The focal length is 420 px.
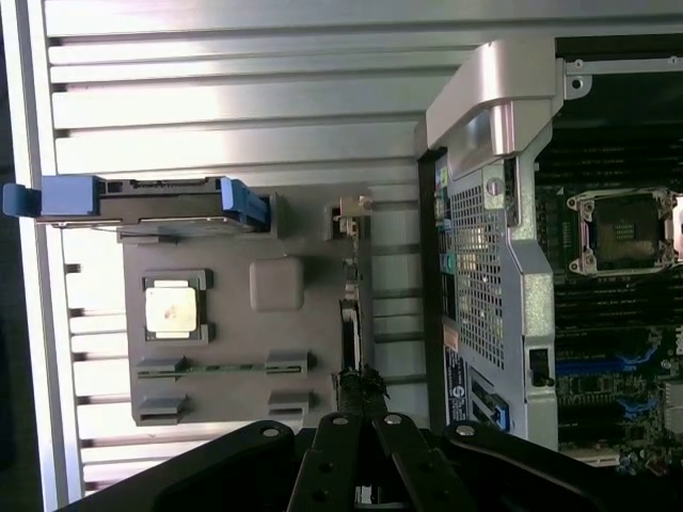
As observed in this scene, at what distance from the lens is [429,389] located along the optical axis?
36.9cm

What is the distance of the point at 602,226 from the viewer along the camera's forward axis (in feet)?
1.193

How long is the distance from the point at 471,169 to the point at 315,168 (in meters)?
0.148

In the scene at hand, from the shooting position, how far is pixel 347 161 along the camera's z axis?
0.376 m

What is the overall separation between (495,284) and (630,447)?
26.0 centimetres

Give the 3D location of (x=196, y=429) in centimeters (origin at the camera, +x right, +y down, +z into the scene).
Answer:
(-13.1, 15.3, 38.0)

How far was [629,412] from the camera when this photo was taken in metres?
0.360

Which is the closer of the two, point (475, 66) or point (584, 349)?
point (475, 66)

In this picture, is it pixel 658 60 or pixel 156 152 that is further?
pixel 156 152

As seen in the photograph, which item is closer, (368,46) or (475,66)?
(475,66)

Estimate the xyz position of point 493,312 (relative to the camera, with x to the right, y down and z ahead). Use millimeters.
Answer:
(92, 31, 251)

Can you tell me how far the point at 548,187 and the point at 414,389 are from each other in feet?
0.705

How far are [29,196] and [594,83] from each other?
0.303m

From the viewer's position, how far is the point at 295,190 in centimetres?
37.0

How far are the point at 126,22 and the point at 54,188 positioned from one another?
237 millimetres

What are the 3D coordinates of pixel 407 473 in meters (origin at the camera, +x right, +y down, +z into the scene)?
(0.013, 0.042, 0.082)

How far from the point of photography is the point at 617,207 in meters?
0.363

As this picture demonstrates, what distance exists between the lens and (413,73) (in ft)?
1.227

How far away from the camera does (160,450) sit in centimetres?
38.1

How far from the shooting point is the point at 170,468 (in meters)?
0.085

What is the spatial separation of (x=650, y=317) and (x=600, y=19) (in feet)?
0.887
